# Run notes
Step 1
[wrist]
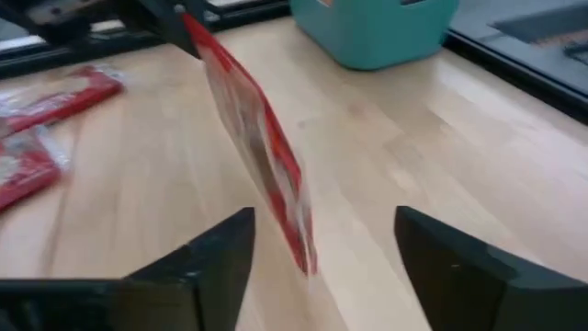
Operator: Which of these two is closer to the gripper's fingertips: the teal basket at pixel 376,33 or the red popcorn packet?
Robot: The teal basket.
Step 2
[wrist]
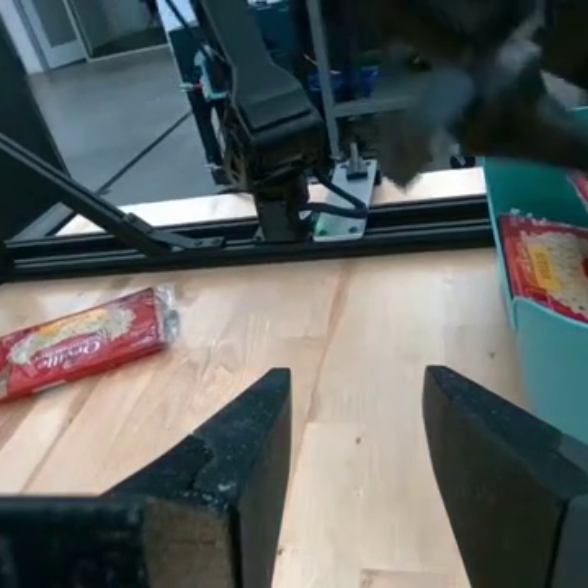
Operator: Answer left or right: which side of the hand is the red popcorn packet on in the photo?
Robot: Left.
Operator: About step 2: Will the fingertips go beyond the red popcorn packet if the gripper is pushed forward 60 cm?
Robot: Yep.
